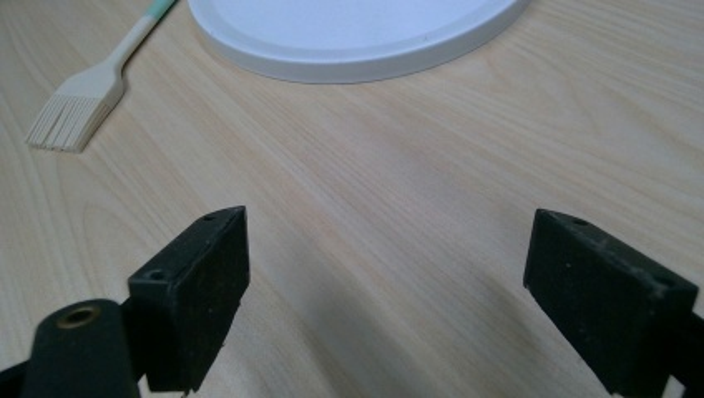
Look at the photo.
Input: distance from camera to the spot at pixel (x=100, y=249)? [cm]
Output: 14.1
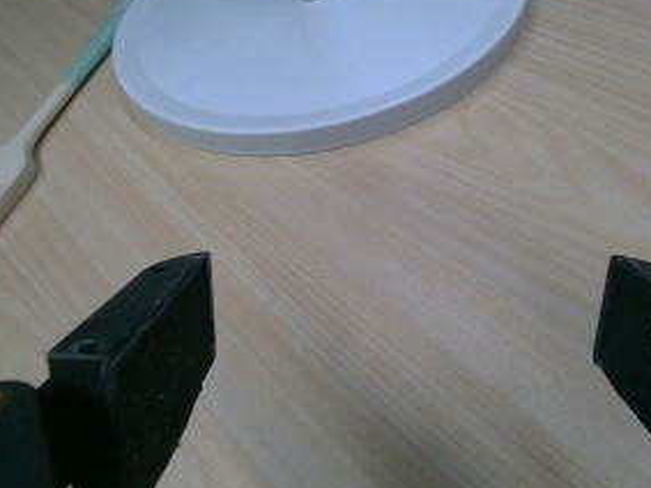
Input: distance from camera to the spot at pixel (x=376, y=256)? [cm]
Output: 16.5
